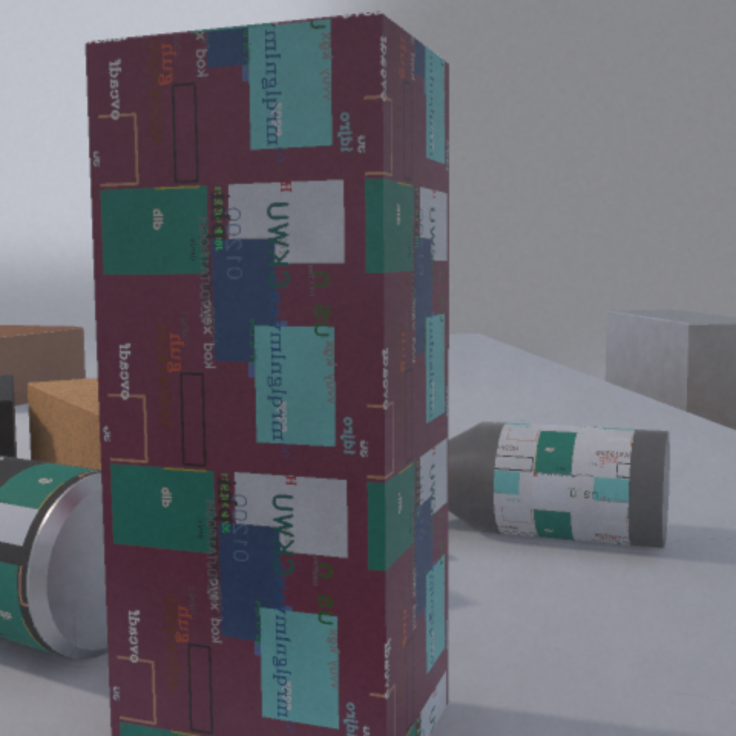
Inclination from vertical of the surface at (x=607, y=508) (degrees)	10°
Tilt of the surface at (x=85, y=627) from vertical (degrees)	0°
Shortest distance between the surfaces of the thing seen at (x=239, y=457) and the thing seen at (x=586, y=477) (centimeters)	17.5 centimetres
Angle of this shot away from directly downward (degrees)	84°
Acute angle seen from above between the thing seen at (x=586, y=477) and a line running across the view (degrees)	19°
